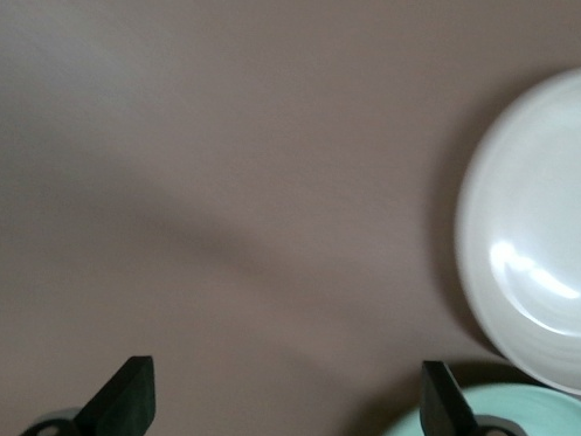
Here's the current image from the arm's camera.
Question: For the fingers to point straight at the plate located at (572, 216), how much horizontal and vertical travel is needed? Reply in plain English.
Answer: The horizontal and vertical correction to target the plate located at (572, 216) is 17.0 cm right and 4.8 cm up.

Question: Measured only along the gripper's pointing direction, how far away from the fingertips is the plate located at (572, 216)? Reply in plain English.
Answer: Along the gripper's pointing direction, the plate located at (572, 216) lies ahead of the fingertips by 12.3 cm.

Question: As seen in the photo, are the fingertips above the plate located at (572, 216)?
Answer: No.

